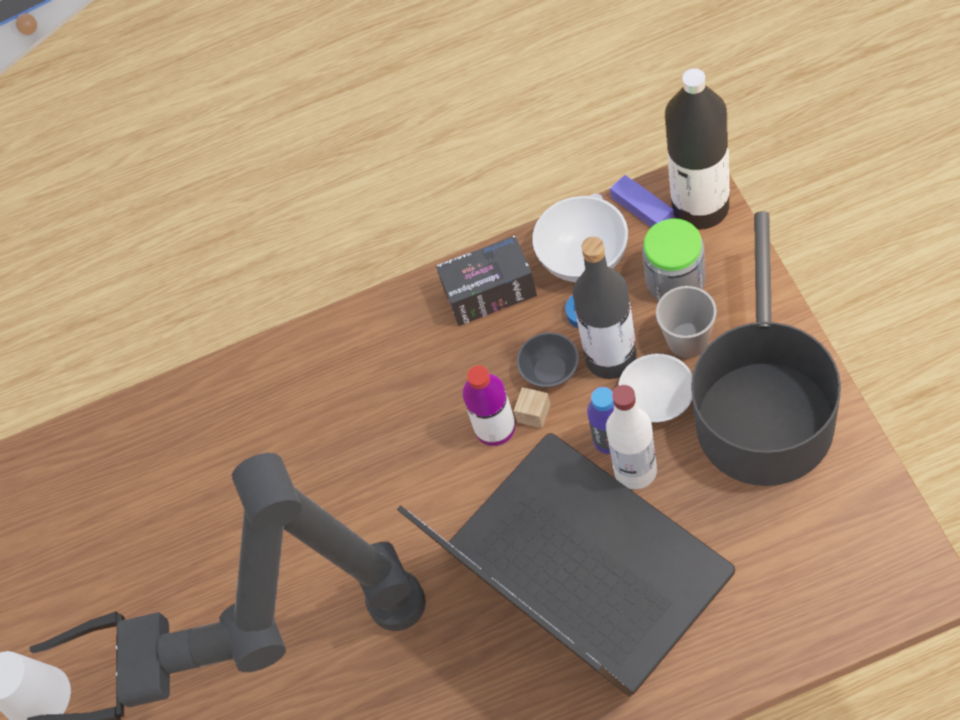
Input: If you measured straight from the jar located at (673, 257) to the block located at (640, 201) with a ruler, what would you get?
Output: about 0.6 feet
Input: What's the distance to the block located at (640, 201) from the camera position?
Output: about 7.9 feet
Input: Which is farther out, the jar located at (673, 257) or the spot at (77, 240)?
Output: the spot at (77, 240)
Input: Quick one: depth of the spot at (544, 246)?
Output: about 7.8 feet
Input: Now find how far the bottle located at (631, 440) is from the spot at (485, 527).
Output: about 0.9 feet
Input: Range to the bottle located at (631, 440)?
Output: about 6.8 feet
